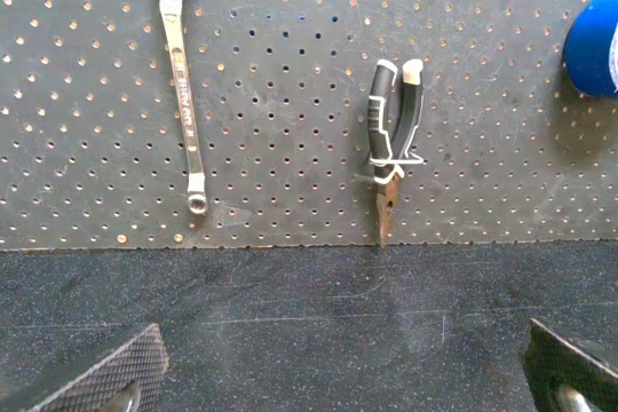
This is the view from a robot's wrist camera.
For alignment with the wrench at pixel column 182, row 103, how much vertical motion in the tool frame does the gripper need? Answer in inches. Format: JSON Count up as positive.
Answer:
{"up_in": 0.6}
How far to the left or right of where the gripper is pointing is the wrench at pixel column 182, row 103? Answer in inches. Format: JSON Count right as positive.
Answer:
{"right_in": -5.4}
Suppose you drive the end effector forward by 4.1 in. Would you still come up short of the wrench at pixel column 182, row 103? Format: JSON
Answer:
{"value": true}
